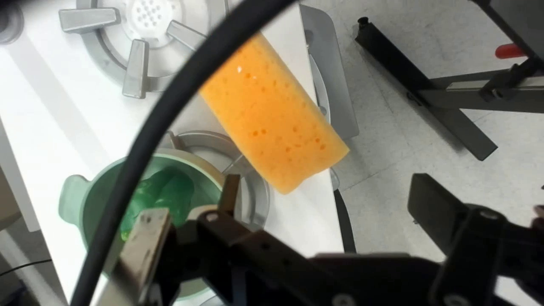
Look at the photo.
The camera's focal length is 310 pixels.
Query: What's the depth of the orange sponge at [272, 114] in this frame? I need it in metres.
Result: 0.19 metres or so.
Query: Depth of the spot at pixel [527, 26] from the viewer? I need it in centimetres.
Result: 35 centimetres or so.
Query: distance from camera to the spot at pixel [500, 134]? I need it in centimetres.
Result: Close to 114 centimetres.
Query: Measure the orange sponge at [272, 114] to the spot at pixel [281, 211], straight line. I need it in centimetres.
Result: Straight line: 14 centimetres.
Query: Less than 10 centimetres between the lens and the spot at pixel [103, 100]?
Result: No
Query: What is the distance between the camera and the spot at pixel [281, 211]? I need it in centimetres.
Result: About 31 centimetres from the camera.
